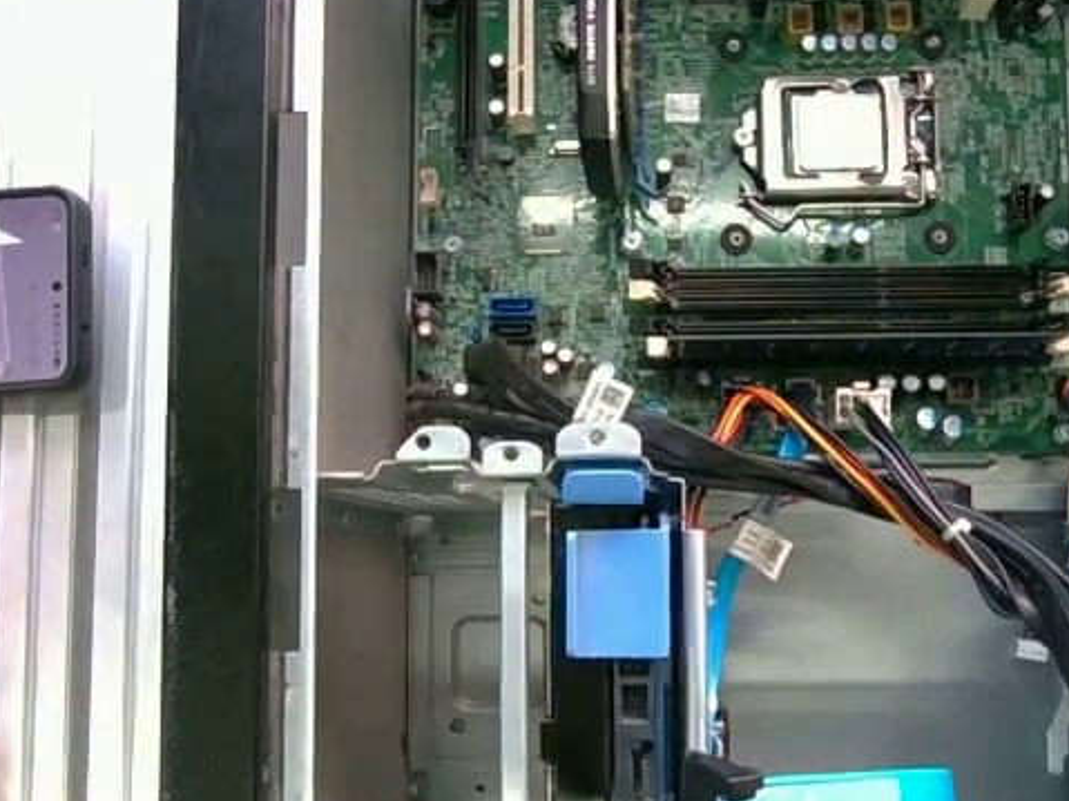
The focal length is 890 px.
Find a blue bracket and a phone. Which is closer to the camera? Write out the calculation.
Blue bracket: pixel (817, 799), depth ~ 14.5 cm
Phone: pixel (3, 257), depth ~ 33.6 cm
Compare the depths: 14.5 < 33.6
Answer: blue bracket
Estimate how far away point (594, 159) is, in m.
0.276
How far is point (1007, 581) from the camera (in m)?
0.258
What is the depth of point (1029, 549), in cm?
26.2
